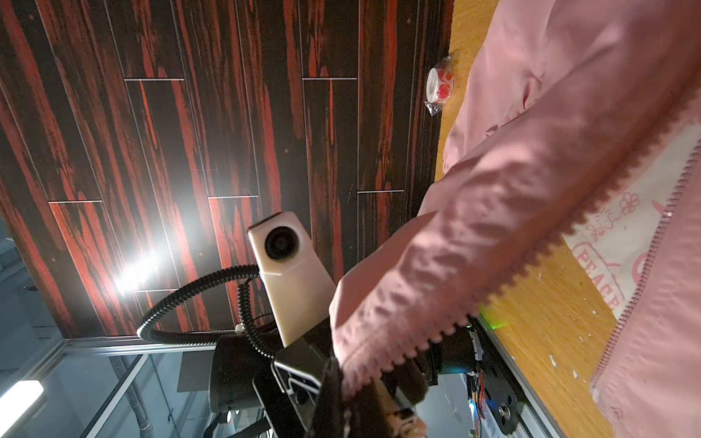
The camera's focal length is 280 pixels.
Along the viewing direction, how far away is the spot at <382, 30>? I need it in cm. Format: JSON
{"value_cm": 53.7}
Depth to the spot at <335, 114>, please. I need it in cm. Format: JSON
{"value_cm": 58.7}
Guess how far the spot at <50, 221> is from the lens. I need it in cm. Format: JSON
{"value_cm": 61.8}
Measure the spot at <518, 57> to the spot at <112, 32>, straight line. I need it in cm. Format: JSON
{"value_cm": 66.2}
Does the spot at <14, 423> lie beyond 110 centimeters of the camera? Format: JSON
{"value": false}
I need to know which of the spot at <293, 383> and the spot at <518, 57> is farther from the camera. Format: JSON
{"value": "spot at <518, 57>"}
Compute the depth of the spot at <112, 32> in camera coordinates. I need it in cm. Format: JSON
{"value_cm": 49.4}
